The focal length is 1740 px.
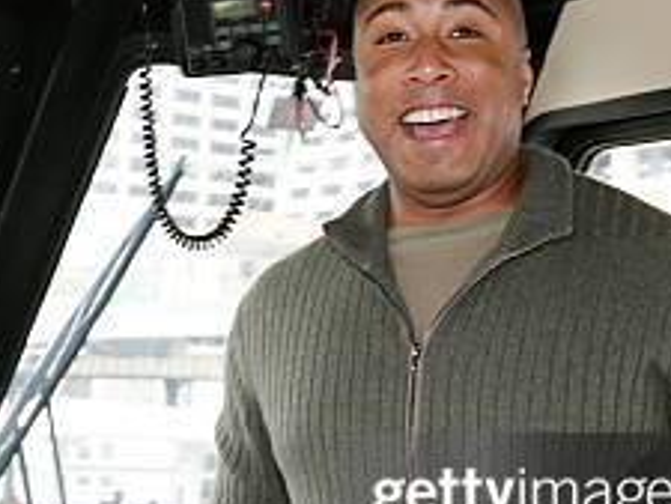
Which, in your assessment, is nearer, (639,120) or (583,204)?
(583,204)

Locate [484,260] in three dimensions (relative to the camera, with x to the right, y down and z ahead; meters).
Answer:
(0.16, 0.01, 1.87)

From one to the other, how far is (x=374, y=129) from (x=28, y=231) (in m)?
1.79

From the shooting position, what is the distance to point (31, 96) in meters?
3.55

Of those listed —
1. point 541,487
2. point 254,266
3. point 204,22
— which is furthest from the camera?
point 254,266

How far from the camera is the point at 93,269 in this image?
385cm

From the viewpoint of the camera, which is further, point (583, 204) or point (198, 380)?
point (198, 380)

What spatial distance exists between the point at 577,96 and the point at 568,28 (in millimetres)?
145

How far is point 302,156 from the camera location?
3.88m

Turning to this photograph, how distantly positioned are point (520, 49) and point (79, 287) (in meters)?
2.04

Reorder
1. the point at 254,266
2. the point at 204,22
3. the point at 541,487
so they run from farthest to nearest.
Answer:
the point at 254,266
the point at 204,22
the point at 541,487

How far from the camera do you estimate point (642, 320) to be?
1.80 m

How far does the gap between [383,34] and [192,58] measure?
143cm

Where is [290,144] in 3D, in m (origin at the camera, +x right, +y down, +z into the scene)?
(-0.10, -0.24, 3.85)

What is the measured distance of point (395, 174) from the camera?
196 centimetres

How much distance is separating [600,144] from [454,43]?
1.90 m

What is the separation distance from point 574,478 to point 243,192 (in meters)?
1.94

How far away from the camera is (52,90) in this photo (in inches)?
138

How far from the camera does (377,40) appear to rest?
197 cm

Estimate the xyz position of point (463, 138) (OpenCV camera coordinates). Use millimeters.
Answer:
(138, -122, 1908)

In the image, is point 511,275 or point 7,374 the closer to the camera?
point 511,275

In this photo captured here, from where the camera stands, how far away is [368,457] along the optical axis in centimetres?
186

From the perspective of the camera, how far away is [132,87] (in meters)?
3.66
